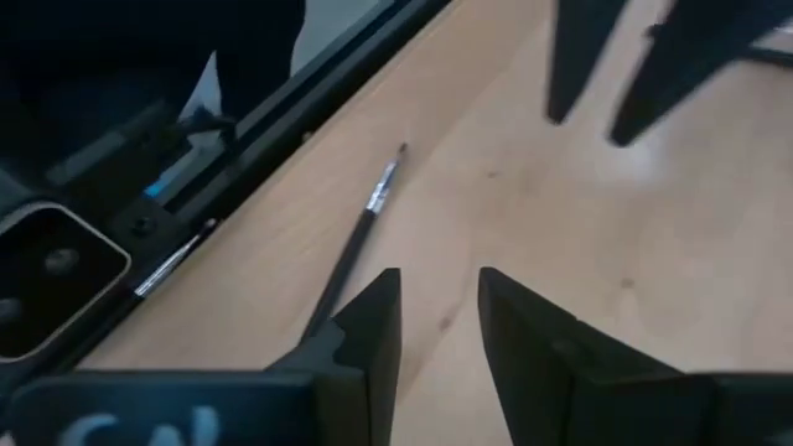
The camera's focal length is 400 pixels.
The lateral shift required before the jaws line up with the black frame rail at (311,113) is forty-eight millimetres to the left.
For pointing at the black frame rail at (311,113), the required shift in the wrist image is up.
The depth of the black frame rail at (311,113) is one hundred seventy-eight millimetres.
